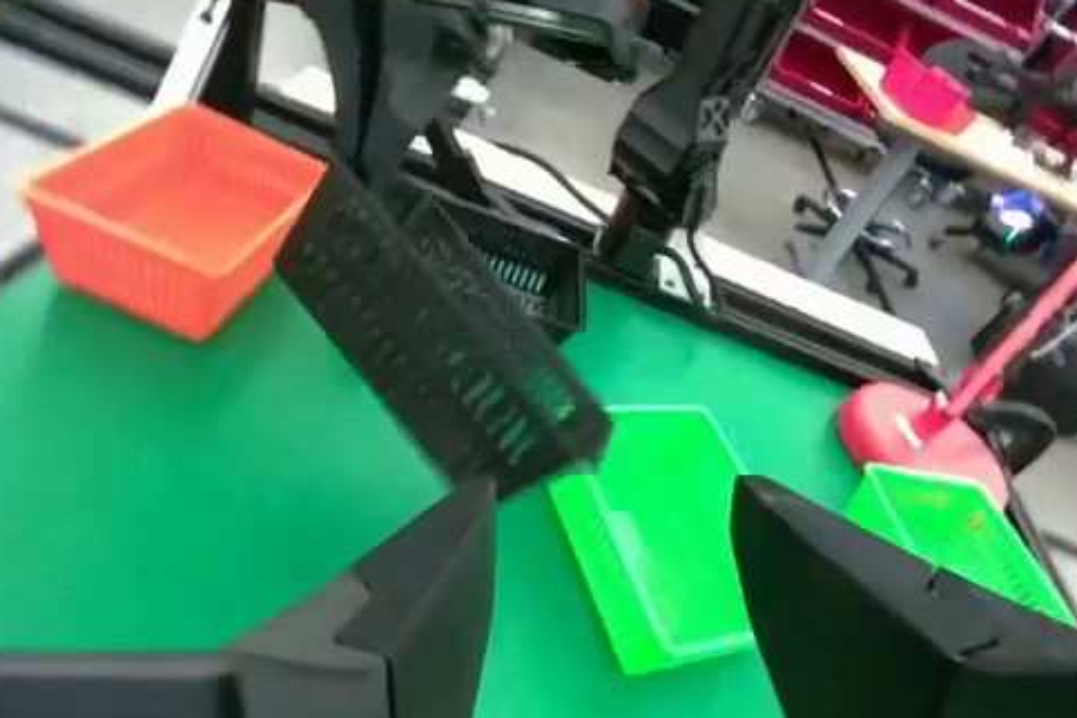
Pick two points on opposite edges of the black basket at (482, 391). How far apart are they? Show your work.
True size ≈ 13.0 cm
Edges: (316, 188), (549, 473)
Size in the image = sqrt((549 - 316)^2 + (473 - 188)^2) = 368 px
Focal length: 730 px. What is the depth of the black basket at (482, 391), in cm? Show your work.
Distance = focal length * true size / size in the image = 730 * 13.0 / 368 = 25.8 cm
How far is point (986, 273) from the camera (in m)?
3.430
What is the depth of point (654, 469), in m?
0.453
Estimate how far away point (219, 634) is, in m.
0.301
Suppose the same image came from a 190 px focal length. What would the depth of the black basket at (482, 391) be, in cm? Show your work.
Distance = focal length * true size / size in the image = 190 * 13.0 / 368 = 6.7 cm
